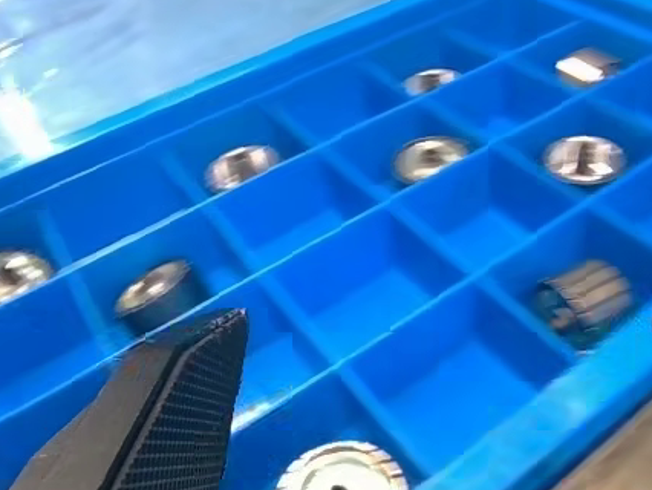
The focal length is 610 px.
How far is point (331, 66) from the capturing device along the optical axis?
295mm

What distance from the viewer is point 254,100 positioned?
0.28 meters

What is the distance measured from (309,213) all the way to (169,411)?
20.0 cm

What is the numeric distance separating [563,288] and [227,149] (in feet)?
0.53

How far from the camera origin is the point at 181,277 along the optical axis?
0.23 meters

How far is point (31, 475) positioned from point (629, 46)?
0.993ft

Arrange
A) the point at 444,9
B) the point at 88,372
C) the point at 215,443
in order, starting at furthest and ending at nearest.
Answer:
the point at 444,9 > the point at 88,372 > the point at 215,443

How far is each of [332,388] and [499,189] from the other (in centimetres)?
11.9

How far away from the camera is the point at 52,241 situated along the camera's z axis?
248 millimetres

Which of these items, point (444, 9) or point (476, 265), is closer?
point (476, 265)

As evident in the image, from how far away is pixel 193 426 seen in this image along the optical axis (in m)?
0.08

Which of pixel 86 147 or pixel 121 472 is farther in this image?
pixel 86 147

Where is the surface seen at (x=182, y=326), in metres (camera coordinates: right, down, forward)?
(-0.021, 0.012, 0.093)

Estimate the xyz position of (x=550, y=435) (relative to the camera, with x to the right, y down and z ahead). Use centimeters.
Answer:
(5.3, 4.5, 13.8)

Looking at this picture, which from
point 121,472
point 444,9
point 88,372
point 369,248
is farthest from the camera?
point 444,9

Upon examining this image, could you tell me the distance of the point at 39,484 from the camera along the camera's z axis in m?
0.06

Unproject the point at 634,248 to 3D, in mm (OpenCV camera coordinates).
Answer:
(109, 1, 206)

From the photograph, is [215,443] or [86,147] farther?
[86,147]

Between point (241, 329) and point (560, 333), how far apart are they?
13.9 centimetres

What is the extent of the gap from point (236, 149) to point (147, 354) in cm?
21.2

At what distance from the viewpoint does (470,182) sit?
252 millimetres

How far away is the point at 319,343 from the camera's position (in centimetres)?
20.2

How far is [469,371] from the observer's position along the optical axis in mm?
213
